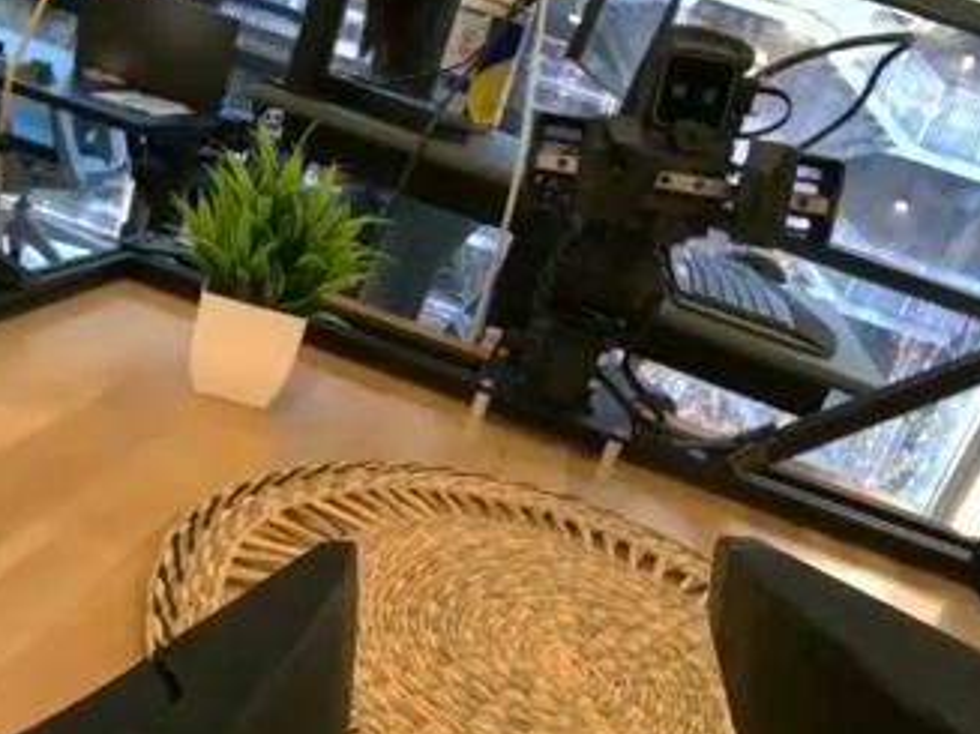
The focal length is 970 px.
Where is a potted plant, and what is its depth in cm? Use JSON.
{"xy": [283, 253], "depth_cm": 59.5}
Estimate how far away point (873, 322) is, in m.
3.660
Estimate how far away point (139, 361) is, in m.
0.653
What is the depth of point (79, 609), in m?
0.399
